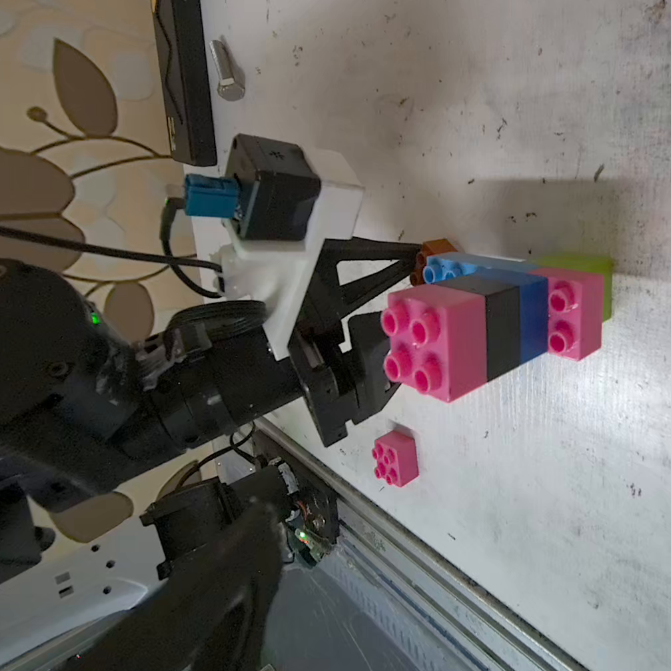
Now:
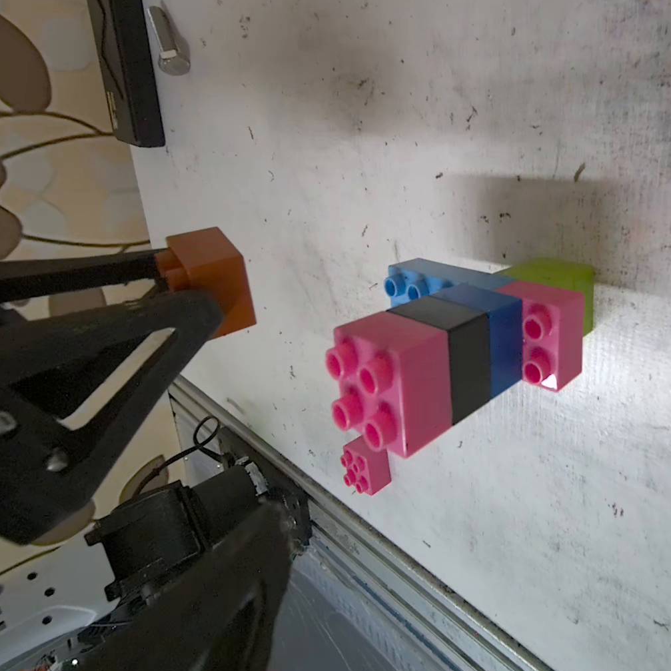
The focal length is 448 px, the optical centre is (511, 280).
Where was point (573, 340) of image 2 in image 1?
[593, 317]
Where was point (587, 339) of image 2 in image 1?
[606, 325]
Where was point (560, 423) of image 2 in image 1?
[580, 408]
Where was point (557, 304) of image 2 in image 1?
[579, 281]
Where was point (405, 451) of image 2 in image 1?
[448, 396]
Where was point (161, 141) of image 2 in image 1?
[213, 161]
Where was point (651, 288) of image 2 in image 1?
[664, 275]
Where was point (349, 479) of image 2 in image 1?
[379, 471]
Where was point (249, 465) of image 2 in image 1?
[282, 465]
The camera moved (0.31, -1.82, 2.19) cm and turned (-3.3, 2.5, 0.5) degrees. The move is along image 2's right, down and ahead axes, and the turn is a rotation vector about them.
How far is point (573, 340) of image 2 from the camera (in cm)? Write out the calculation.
Same point in image 1: (593, 317)
Lens distortion: small
Without the rotation = (593, 317) rotated by (3.3, -2.5, -0.5) degrees = (573, 290)
Parallax in y = 290 − 340 = -50 px
Pixels from centre = 290 − 280 = 10 px
Depth = (focal length × move down − pixels from centre × move ahead) / parallax = (448 × (-1.82) − 10 × 2.19) / (-50) = (-815.36 − 21.9) / (-50) = -837.26 / (-50) = 16.7 cm
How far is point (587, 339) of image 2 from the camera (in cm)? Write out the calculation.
Same point in image 1: (606, 325)
Lens distortion: small
Without the rotation = (606, 325) rotated by (3.3, -2.5, -0.5) degrees = (586, 298)
Parallax in y = 298 − 339 = -41 px
Pixels from centre = 298 − 280 = 18 px
Depth = (focal length × move down − pixels from centre × move ahead) / parallax = (448 × (-1.82) − 18 × 2.19) / (-41) = (-815.36 − 39.42) / (-41) = -854.78 / (-41) = 20.8 cm
